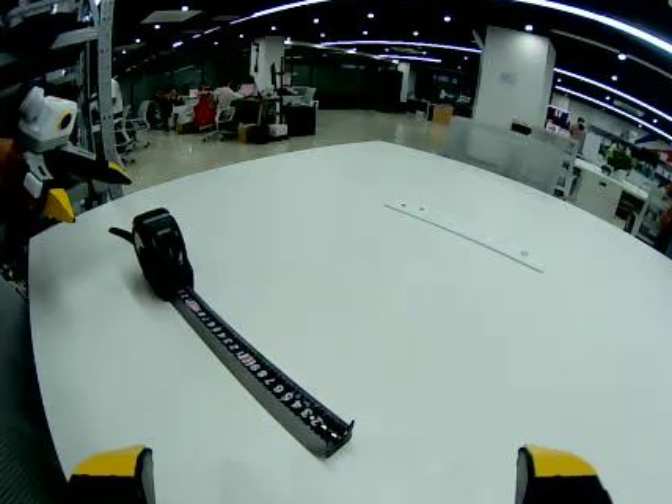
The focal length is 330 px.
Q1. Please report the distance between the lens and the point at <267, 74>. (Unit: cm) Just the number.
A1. 566.9

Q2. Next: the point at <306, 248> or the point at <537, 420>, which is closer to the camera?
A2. point at <537, 420>

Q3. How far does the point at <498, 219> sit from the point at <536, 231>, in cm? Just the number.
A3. 8.5

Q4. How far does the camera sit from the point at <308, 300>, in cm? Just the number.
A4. 34.2

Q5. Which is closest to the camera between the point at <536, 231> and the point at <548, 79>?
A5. point at <536, 231>

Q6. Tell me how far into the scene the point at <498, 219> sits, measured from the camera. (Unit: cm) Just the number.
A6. 61.3

